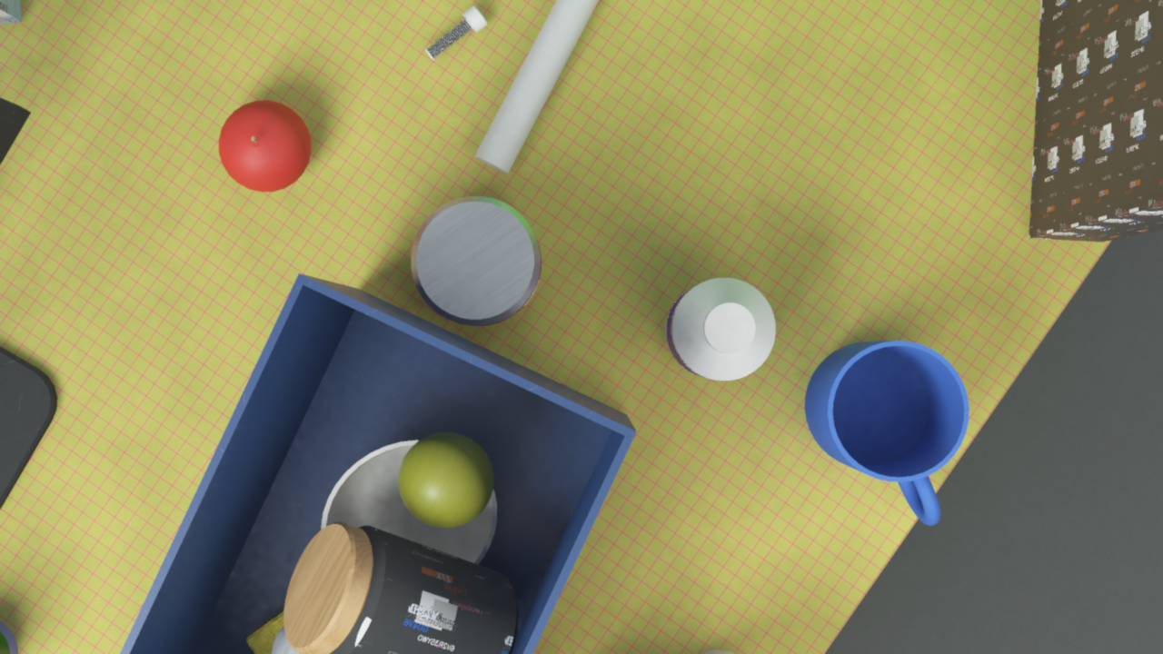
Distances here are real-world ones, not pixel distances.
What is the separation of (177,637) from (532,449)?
258 millimetres

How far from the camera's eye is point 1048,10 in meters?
1.060

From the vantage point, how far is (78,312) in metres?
1.082

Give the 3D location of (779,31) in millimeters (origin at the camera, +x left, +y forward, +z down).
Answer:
(-133, 1082, -199)

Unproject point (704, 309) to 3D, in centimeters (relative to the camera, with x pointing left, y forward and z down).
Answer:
(-7.4, 96.5, -1.1)

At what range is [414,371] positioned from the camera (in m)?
1.077

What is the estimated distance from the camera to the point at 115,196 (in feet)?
3.552

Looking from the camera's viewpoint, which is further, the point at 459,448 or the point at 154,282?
the point at 154,282

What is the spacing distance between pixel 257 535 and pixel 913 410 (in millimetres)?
447

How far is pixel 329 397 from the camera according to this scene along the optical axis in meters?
1.077

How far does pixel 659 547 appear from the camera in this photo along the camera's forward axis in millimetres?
1078

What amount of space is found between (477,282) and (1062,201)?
0.374m

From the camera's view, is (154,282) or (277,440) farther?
(154,282)

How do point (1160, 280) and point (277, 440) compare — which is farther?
point (1160, 280)

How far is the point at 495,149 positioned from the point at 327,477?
24.6 centimetres

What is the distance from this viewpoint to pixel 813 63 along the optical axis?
108.2 centimetres

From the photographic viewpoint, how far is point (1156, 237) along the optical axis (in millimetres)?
1802
